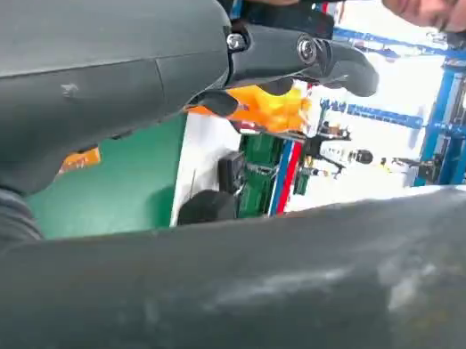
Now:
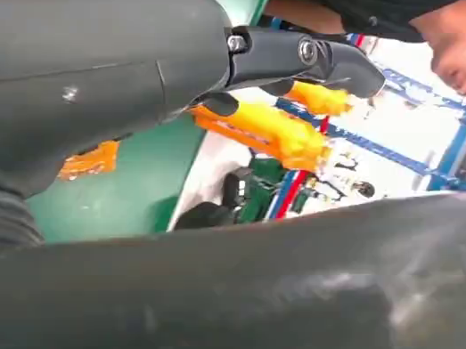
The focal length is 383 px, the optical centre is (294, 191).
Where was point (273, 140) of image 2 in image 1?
[252, 102]
